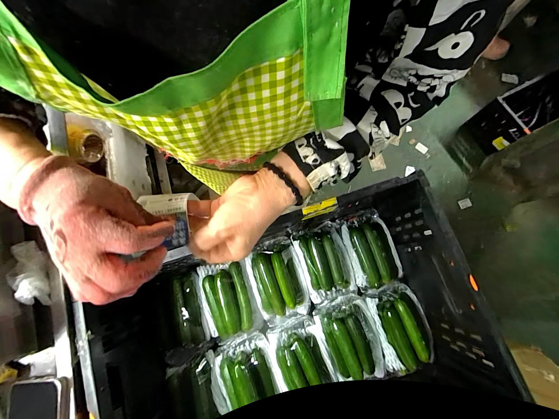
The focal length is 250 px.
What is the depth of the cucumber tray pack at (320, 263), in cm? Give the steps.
Endpoints: (311, 228), (335, 299)
Real span ~ 16.7 cm
Apparent span = sqrt((335 - 311)**2 + (299 - 228)**2) = 75 px
Distance from the camera = focal length * real span / apparent span = 250 * 16.7 / 75 = 55.7 cm
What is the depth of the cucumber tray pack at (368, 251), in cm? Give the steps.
Endpoints: (357, 214), (382, 286)
Real span ~ 17.5 cm
Apparent span = sqrt((382 - 357)**2 + (286 - 214)**2) = 76 px
Distance from the camera = focal length * real span / apparent span = 250 * 17.5 / 76 = 57.6 cm
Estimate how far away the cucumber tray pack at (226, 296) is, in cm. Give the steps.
Endpoints: (203, 265), (229, 339)
Real span ~ 17.0 cm
Apparent span = sqrt((229 - 203)**2 + (339 - 265)**2) = 78 px
Distance from the camera = focal length * real span / apparent span = 250 * 17.0 / 78 = 54.5 cm
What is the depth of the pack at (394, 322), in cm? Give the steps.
Endpoints: (386, 285), (414, 372)
Real span ~ 19.4 cm
Apparent span = sqrt((414 - 386)**2 + (372 - 285)**2) = 91 px
Distance from the camera = focal length * real span / apparent span = 250 * 19.4 / 91 = 53.3 cm
